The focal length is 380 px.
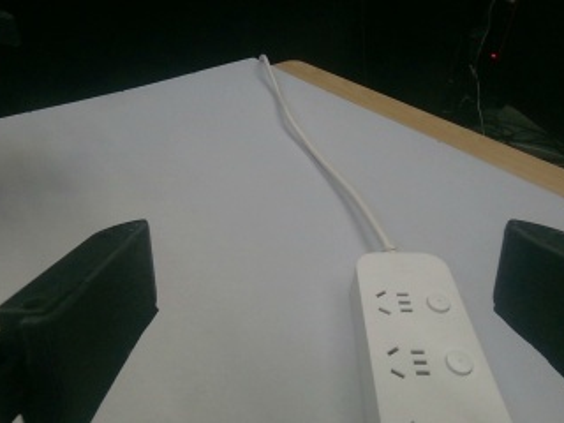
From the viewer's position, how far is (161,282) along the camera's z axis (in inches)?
11.69

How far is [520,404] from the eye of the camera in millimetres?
228

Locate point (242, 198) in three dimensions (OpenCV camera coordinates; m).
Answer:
(-0.039, -0.013, 0.380)

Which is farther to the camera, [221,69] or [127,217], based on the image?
[221,69]

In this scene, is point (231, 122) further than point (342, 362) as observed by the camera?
Yes

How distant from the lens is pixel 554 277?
80mm

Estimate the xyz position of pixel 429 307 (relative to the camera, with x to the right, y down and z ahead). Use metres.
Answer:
(0.094, 0.061, 0.244)

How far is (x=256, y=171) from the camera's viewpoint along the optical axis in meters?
0.42

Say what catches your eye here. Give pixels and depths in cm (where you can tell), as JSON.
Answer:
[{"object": "cable", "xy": [325, 166]}, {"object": "power strip", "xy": [422, 351], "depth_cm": 22.0}]

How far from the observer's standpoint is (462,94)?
6.159 feet

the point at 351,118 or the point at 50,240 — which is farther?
the point at 351,118

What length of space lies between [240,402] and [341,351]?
0.07 metres

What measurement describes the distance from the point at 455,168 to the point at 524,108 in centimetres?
160.2

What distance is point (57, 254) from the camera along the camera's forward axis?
31.8 centimetres

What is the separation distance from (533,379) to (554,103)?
170.3 cm

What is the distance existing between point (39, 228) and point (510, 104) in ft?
6.59

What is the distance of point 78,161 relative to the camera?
42.8 cm

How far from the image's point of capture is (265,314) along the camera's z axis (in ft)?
0.90
